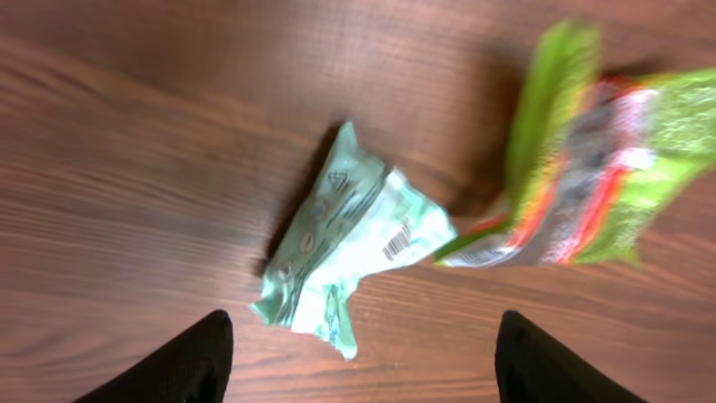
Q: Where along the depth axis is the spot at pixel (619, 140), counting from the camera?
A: 19.1 centimetres.
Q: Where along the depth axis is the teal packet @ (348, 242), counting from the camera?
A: 17.8 centimetres.
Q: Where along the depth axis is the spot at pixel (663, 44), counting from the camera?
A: 21.4 centimetres.
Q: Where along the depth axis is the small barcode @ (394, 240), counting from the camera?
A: 18.8 centimetres.
